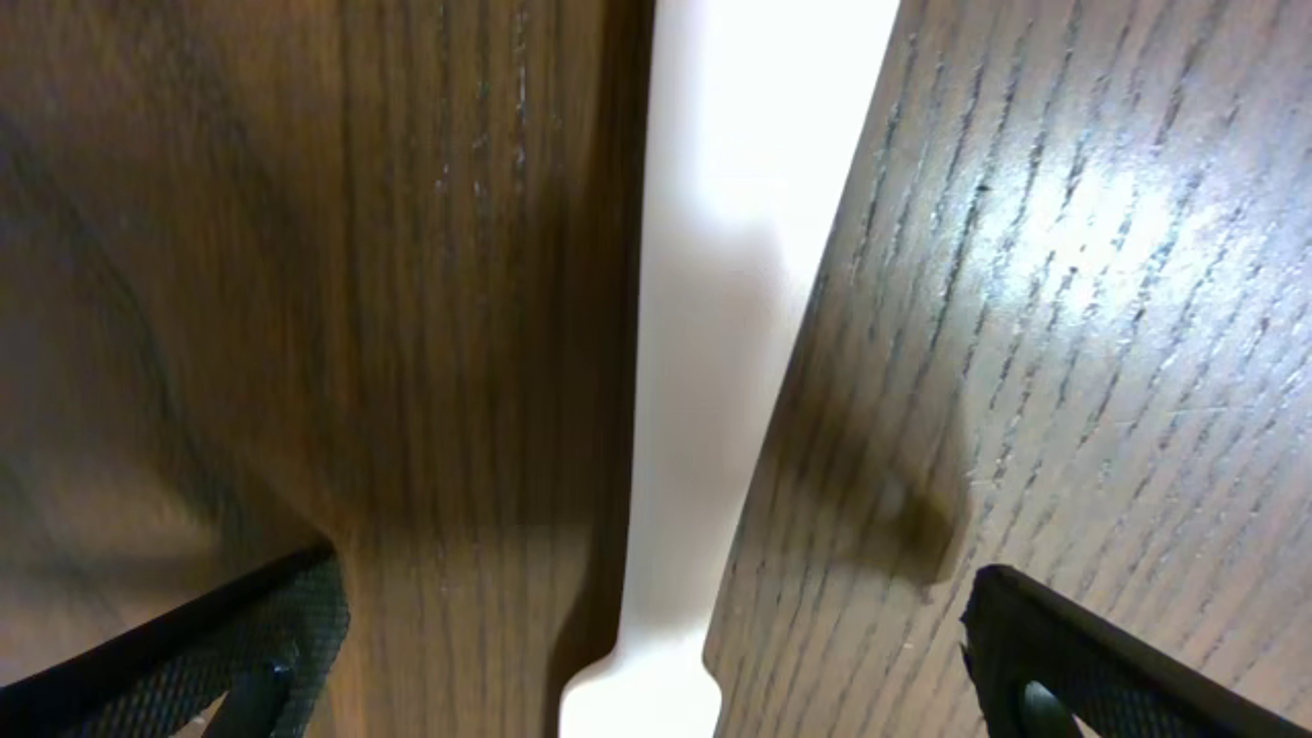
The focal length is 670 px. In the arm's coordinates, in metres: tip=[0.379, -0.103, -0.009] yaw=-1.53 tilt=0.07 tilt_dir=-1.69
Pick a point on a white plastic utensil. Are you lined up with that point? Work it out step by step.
White plastic utensil: pixel (763, 62)
Spot straight below the gripper: (647, 593)
Offset right in the image: about 0.012 m
Offset up in the image: about 0.071 m
Image right, in the arm's axes = (cos(yaw), sin(yaw)) = (cos(-1.53), sin(-1.53)) = (0.041, -0.999)
Image up, in the arm's axes = (-sin(yaw), cos(yaw)) = (0.999, 0.041)
Move = offset right * image right + offset up * image up = 0.012 * (0.041, -0.999) + 0.071 * (0.999, 0.041) = (0.071, -0.009) m
Target = tip + move = (0.379, -0.103) + (0.071, -0.009) = (0.450, -0.112) m
Length of the move = sqrt(0.071^2 + (-0.009)^2) = 0.072 m
Lined up (within 0.02 m)? 0.072 >= 0.02, so no
